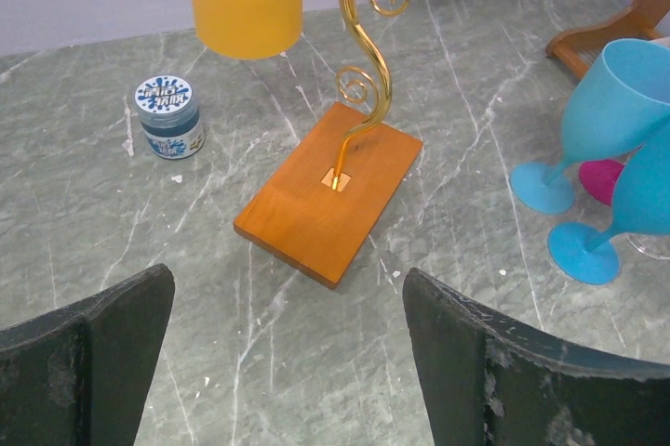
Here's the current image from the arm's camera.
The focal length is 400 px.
(1) Does the small blue-lidded jar seen at <166, 98> have to be shifted right or left in the frame to come in line with the gripper?
Solution: right
(2) Lateral alignment with the light blue plastic goblet seen at <642, 69>: which direction should the gripper move?
Solution: right
